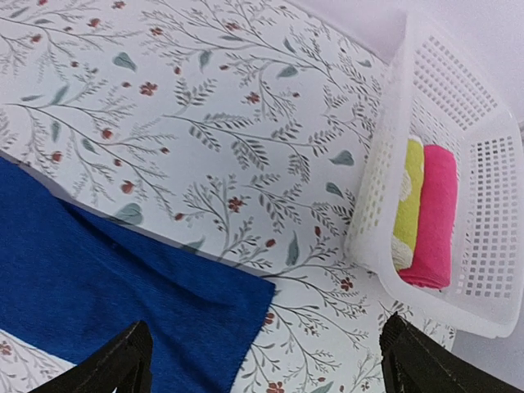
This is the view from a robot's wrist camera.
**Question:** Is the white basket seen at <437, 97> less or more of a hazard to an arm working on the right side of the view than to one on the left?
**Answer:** more

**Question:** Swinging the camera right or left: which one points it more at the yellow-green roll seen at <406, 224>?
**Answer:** right

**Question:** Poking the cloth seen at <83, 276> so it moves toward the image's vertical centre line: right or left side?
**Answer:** left

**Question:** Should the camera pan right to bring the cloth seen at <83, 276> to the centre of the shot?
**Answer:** no

